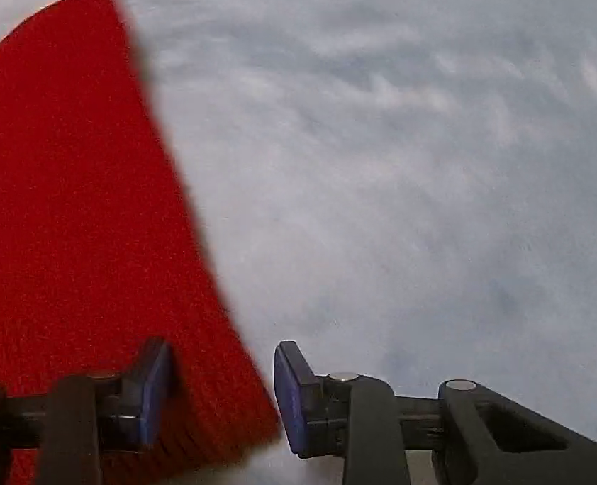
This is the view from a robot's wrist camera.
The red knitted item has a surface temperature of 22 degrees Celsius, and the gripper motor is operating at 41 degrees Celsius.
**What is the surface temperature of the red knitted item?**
The surface temperature of the red knitted item is 22 degrees Celsius.

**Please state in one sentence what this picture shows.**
The picture shows the two dark jaws of a gripper positioned near the corner of a red knitted item that lies on a pale surface.

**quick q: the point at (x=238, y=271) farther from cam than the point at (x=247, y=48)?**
no

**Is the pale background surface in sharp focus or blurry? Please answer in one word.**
Blurry

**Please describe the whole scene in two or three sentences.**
A red knitted textile with a ribbed edge occupies the left side of the view. It rests on a pale, bluish-grey surface that appears soft and slightly wrinkled. Two black gripper jaws with bluish inner pads extend into the lower part of the frame.

